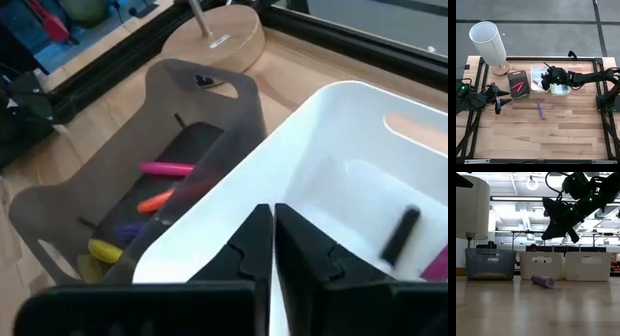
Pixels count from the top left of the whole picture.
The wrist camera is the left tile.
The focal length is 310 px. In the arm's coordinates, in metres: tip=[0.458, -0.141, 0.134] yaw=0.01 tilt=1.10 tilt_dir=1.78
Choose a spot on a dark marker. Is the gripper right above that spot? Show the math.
Dark marker: at (401, 233)
Spot straight below the gripper: (334, 314)
Gap right in the image ≈ 0.055 m
Gap up in the image ≈ 0.045 m
Image right, in the arm's axes = (cos(yaw), sin(yaw)) = (cos(0.01), sin(0.01)) = (1.000, 0.010)
Image up, in the arm's axes = (-sin(yaw), cos(yaw)) = (-0.010, 1.000)
Move = gap right × image right + gap up × image up = 0.055 × (1.000, 0.010) + 0.045 × (-0.010, 1.000) = (0.055, 0.046) m
Goal = tip + move = (0.458, -0.141) + (0.055, 0.046) = (0.513, -0.095) m
Distance to move = √(0.055² + 0.046²) = 0.072 m
Lined up (within 0.02 m)? 0.072 ≥ 0.02, so no
